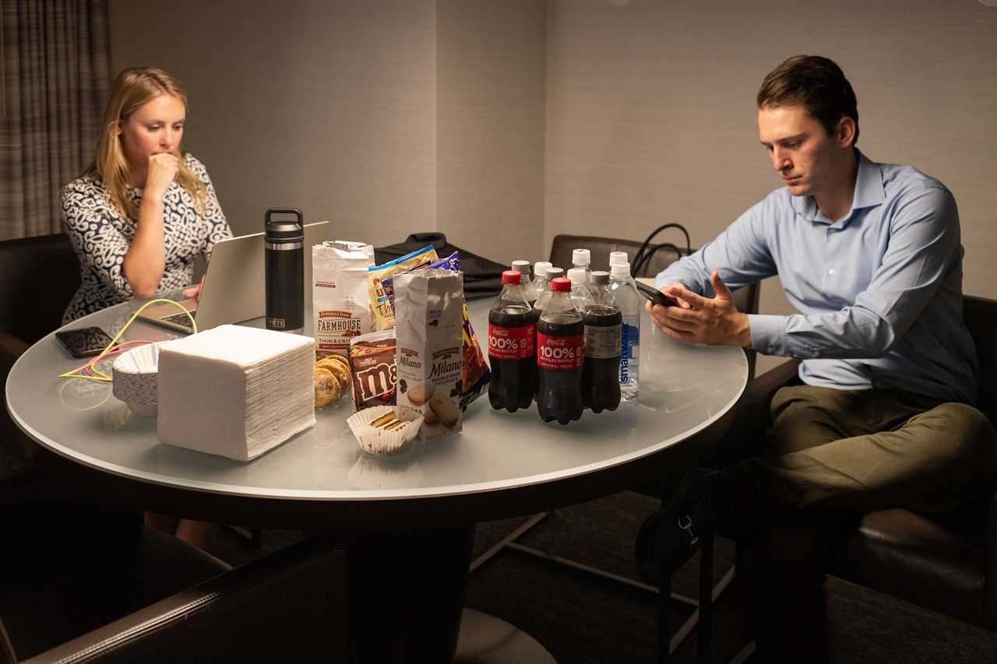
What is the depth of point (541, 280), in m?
1.623
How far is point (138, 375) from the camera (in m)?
1.407
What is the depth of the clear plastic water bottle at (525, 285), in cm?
162.4
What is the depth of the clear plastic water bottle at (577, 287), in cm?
156.2
